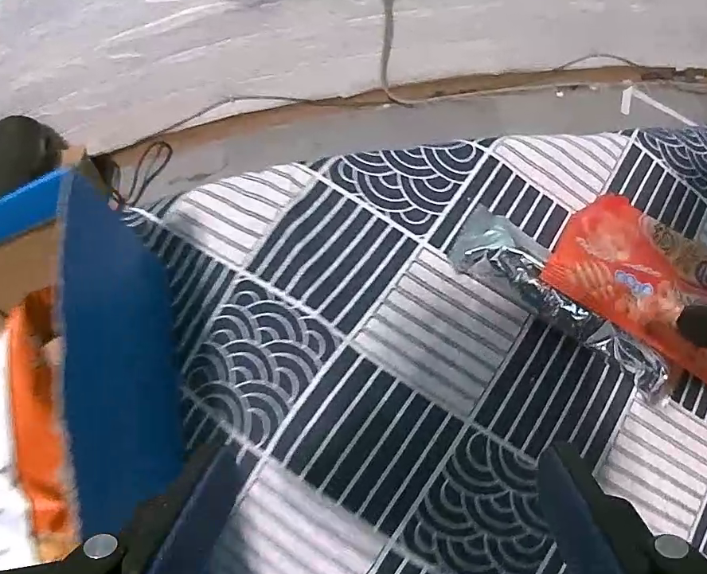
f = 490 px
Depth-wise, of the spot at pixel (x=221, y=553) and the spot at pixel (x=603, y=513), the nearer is the spot at pixel (x=603, y=513).
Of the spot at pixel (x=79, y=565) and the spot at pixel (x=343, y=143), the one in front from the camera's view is the spot at pixel (x=79, y=565).
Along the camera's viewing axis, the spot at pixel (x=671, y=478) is 21.2 cm out.
